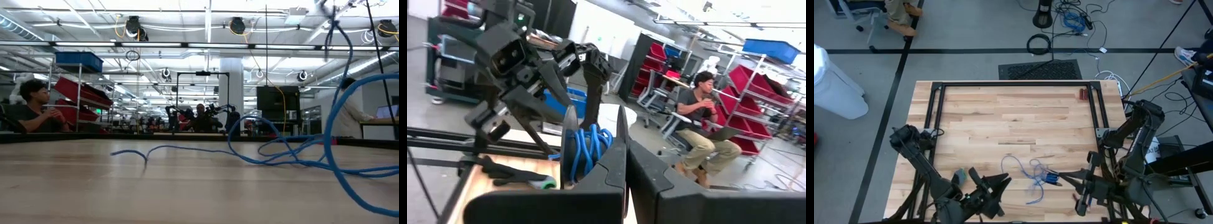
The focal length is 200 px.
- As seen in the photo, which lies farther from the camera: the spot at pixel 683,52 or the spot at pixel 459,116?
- The spot at pixel 683,52.
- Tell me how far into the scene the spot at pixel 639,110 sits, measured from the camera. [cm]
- Around 441 cm.
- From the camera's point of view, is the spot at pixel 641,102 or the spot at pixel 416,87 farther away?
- The spot at pixel 641,102.
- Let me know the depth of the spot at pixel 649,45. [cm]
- Around 467 cm.
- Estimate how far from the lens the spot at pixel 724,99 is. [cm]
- Around 297 cm.
